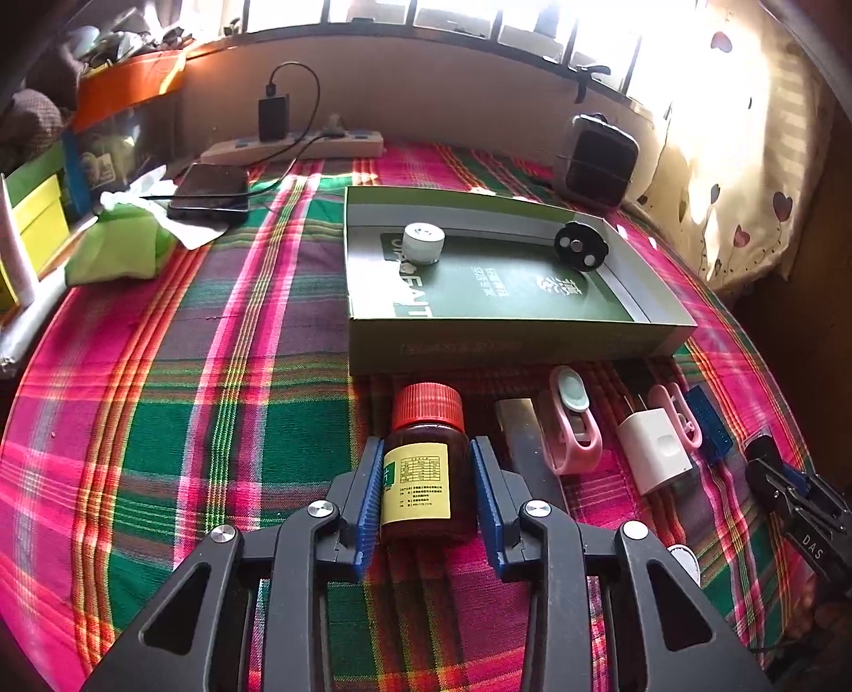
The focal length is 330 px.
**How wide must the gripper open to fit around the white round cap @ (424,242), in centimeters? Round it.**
3 cm

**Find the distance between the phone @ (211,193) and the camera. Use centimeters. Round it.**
22 cm

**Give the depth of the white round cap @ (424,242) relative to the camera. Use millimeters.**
201 mm

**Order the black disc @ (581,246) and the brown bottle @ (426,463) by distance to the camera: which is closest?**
The brown bottle

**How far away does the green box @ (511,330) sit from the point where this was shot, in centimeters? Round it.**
14 cm

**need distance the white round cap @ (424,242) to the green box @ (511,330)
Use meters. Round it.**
0.09 m

